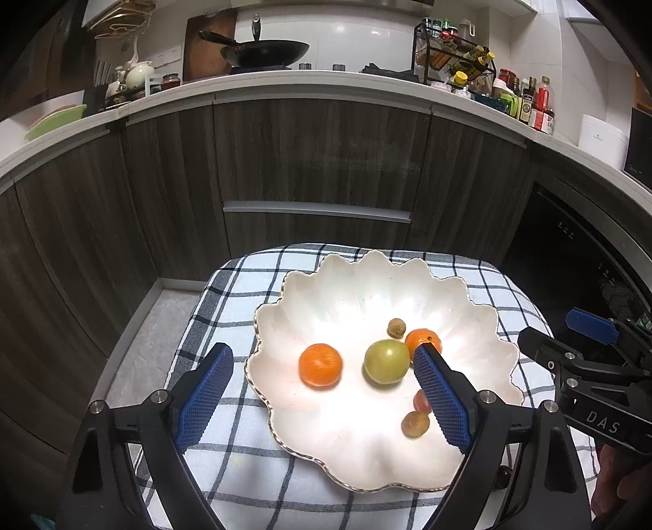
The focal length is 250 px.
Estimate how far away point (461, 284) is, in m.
0.290
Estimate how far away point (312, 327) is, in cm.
28.6
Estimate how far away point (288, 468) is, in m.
0.177
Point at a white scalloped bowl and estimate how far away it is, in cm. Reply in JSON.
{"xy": [345, 427], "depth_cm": 20.6}
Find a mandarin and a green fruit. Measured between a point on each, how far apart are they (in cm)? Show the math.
Mandarin: pixel (320, 361), depth ~ 22.6 cm
Green fruit: pixel (388, 356), depth ~ 22.6 cm
Offset in the image plane ~ 6.5 cm
Depth offset = 22.6 - 22.6 = 0.0 cm
Total distance = sqrt(offset in the image plane**2 + depth offset**2) = sqrt(6.5**2 + 0.0**2) = 6.5 cm
